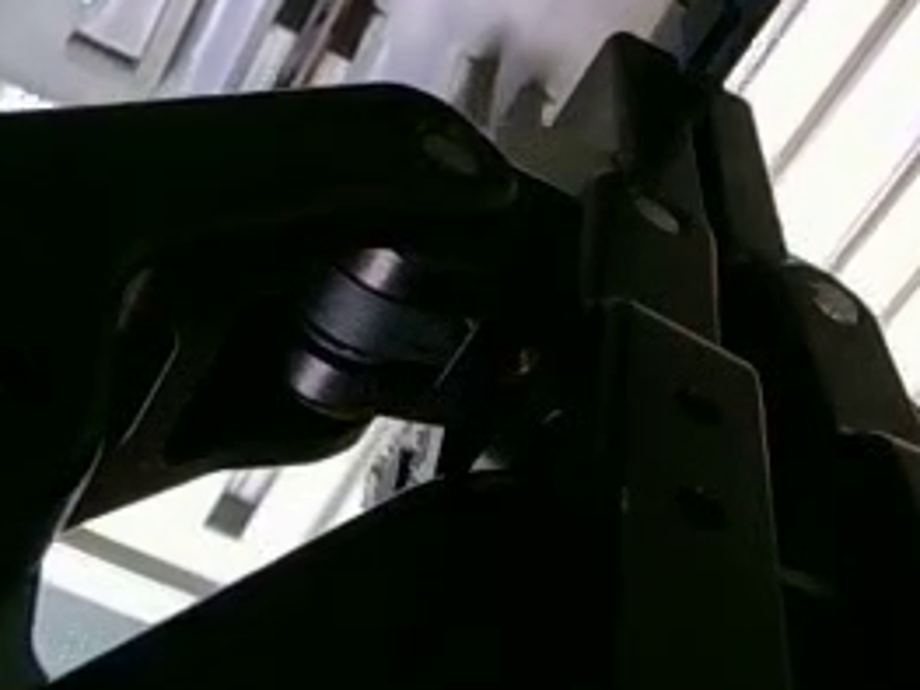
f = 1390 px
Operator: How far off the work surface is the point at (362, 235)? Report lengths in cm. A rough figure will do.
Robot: ~15 cm
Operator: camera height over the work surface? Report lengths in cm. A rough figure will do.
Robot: ~24 cm
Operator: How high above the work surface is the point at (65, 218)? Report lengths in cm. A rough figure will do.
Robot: ~16 cm
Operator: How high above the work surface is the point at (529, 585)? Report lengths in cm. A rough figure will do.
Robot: ~18 cm
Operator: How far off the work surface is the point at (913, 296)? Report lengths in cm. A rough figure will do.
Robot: ~0 cm
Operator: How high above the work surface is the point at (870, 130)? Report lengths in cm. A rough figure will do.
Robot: ~0 cm
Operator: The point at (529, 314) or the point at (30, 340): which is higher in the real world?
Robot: The point at (30, 340)
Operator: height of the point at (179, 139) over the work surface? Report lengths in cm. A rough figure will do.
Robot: ~15 cm
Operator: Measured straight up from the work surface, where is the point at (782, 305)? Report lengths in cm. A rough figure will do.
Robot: ~14 cm
